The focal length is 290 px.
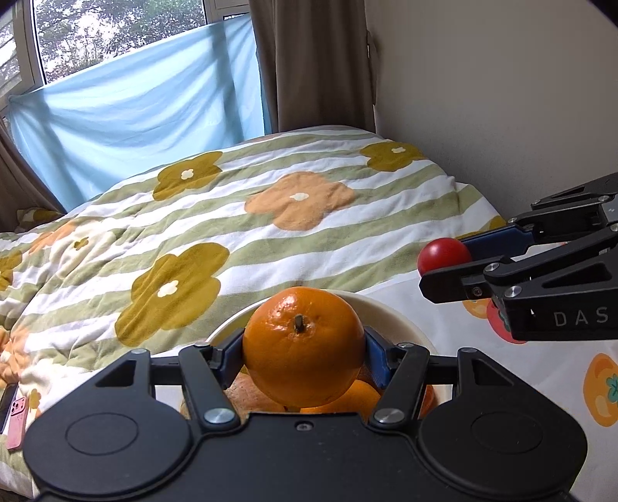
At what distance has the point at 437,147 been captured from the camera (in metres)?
0.98

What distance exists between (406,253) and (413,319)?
0.33 m

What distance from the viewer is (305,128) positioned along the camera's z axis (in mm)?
1173

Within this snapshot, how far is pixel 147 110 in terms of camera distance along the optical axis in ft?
3.49

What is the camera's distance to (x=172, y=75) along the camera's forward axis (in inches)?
39.79

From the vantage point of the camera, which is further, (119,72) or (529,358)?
(119,72)

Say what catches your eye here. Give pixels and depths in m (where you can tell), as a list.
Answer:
- cream bowl (402, 321): 0.224 m
- pink phone (17, 421)

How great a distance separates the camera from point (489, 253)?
0.475ft

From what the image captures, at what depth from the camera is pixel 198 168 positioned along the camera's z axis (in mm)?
955

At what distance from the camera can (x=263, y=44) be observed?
989 millimetres

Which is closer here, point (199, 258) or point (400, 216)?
point (199, 258)

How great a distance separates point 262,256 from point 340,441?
0.57 metres

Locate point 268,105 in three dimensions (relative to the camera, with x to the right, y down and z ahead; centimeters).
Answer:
(-17.4, -77.9, 121.3)

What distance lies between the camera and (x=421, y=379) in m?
0.08

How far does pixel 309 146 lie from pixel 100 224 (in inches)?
31.36

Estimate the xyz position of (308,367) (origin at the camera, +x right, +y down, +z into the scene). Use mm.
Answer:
(2, 40, 111)

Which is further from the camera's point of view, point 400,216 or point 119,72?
point 119,72

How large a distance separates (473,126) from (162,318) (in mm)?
1075
